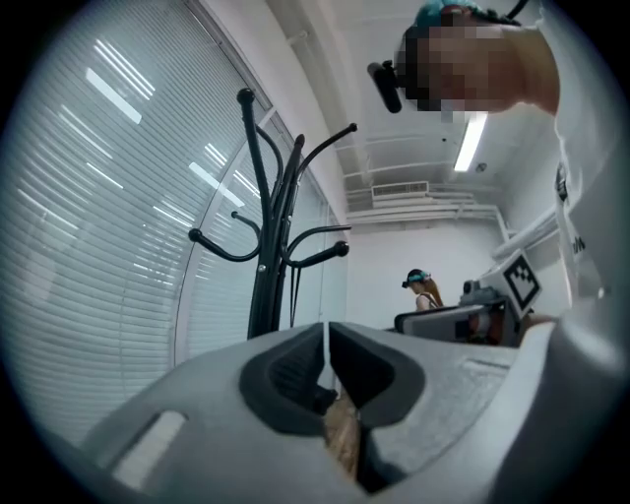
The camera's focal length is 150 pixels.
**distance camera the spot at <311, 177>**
1.6 meters.

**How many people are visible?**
Two people are visible.

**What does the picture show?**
A fisheye view from a gripper shows a white room with window blinds, a black coat rack, and people wearing head-mounted gear.

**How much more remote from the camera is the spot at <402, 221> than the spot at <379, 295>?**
0.5 meters.

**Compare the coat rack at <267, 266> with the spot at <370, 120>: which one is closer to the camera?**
The coat rack at <267, 266>.

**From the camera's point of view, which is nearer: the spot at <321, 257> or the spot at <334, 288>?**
The spot at <321, 257>.

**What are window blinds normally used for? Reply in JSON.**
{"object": "window blinds", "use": "controlling light and giving privacy"}

